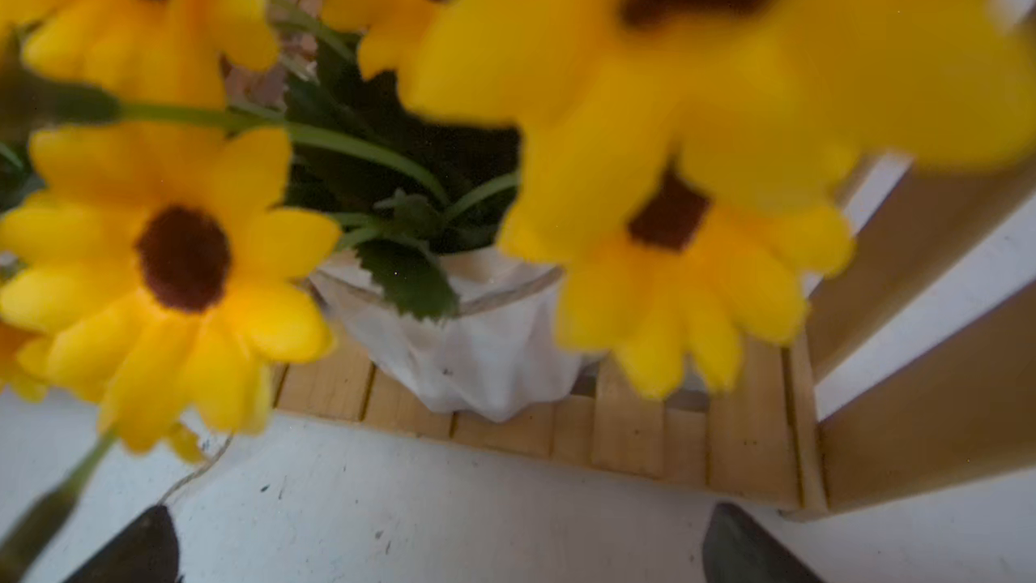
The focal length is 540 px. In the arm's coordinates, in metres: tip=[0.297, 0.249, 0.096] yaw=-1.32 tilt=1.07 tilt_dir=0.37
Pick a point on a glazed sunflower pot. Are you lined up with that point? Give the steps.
Glazed sunflower pot: pixel (484, 364)
Going straight down, the gripper lands at: (505, 568)
Offset right in the picture ≈ 0.006 m, after correcting for the viewing angle (in raw pixels, the point is left of the landing spot)
Offset up in the picture ≈ 0.034 m
Picture right, in the arm's axes = (cos(yaw), sin(yaw)) = (cos(-1.32), sin(-1.32)) = (0.248, -0.969)
Picture up, in the arm's axes = (-sin(yaw), cos(yaw)) = (0.969, 0.248)
Move = offset right * picture right + offset up * picture up = 0.006 * (0.248, -0.969) + 0.034 * (0.969, 0.248) = (0.034, 0.003) m
Target = tip + move = (0.297, 0.249) + (0.034, 0.003) = (0.331, 0.252) m
Distance to move = sqrt(0.034^2 + 0.003^2) = 0.034 m
Lined up (within 0.02 m)? 0.034 >= 0.02, so no
